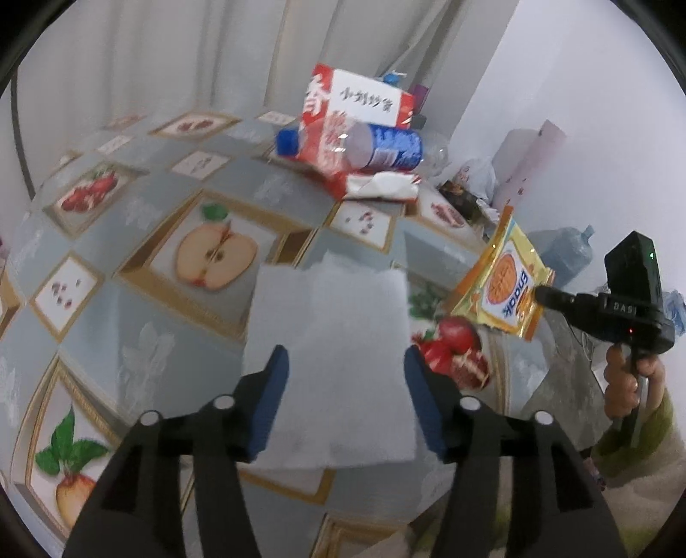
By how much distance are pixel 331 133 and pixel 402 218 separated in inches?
5.46

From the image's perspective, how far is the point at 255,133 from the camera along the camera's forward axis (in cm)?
33.9

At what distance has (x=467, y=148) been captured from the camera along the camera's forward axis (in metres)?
1.248

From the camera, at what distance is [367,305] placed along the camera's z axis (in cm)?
20.3

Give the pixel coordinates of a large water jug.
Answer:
(568, 253)

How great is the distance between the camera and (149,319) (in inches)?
5.71

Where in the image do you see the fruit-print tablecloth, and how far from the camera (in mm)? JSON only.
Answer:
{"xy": [142, 326], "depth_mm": 140}

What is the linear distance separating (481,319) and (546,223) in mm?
1556

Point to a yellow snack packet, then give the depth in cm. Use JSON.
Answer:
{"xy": [499, 287], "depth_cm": 20.3}

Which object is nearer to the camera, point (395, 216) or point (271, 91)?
point (395, 216)

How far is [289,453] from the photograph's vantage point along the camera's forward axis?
0.125 meters

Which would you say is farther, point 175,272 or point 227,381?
point 175,272

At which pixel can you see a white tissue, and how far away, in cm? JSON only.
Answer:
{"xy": [330, 356], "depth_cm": 16.9}

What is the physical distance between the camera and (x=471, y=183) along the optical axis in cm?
133.3

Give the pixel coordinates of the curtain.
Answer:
(171, 56)

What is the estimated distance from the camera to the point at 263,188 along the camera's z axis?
25.9 cm

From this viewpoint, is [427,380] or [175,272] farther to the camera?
[175,272]

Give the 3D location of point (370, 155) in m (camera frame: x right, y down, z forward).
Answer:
(0.032, -0.145, 0.273)

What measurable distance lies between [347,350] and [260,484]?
10.4 cm

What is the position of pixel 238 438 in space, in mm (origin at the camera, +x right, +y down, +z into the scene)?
(-29, 44, 62)

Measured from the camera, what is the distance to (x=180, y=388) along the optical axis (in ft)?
0.419

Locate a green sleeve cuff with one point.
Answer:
(639,434)

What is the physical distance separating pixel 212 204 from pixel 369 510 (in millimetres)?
278
